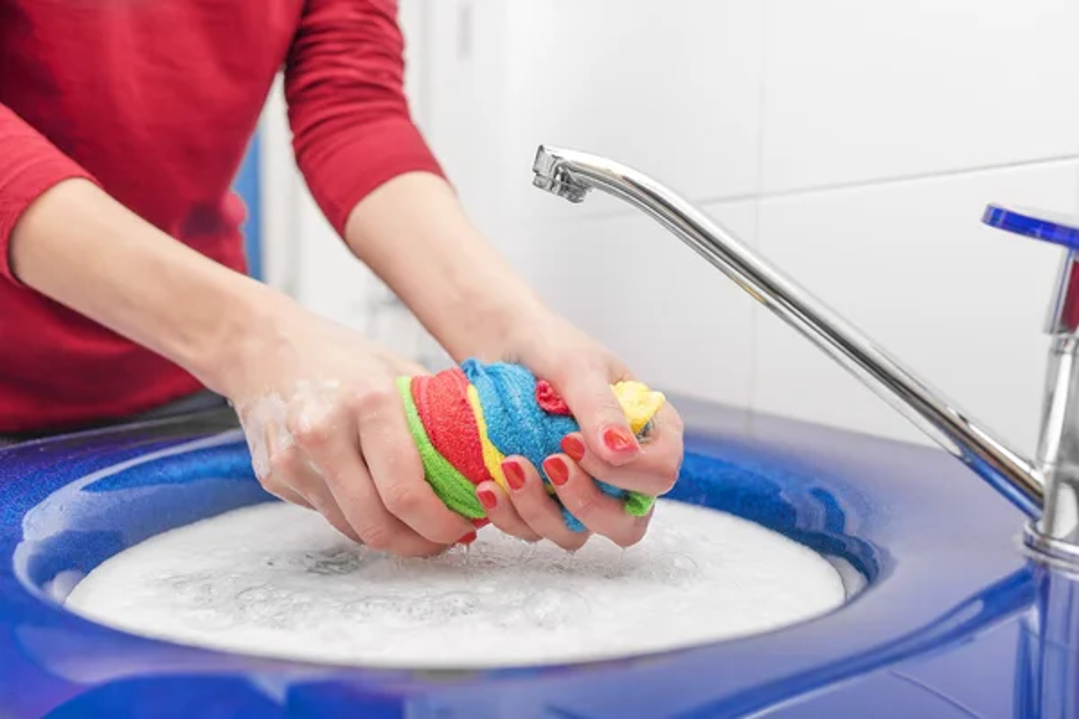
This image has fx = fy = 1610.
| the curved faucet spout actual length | 0.28 metres. |
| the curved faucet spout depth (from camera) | 0.75 metres. |
